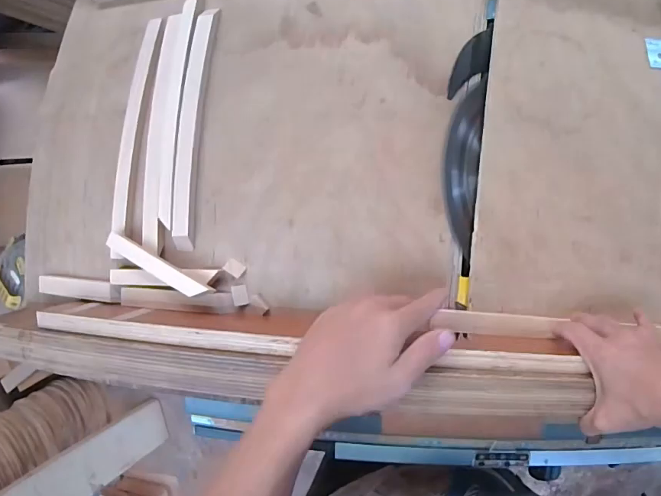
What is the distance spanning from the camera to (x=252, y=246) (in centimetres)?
50.9

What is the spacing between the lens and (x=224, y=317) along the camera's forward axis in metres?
0.495

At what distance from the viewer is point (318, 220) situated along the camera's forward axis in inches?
19.64

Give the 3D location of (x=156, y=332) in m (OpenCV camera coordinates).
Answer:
(-0.172, 0.074, 0.428)

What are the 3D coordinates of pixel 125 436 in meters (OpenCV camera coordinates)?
(-0.659, 0.520, 1.247)

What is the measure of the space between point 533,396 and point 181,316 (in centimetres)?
36.7

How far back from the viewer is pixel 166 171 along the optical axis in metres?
0.501

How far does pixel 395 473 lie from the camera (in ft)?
1.934

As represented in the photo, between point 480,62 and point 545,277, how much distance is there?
0.837ft

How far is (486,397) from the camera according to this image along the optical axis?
37.0 cm

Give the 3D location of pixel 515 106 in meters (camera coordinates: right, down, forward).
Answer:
(0.189, -0.158, 0.465)

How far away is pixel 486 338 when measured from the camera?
44.6cm

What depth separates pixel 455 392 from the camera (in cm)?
37.5

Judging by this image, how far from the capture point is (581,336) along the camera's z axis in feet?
1.235

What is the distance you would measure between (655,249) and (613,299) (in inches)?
3.14
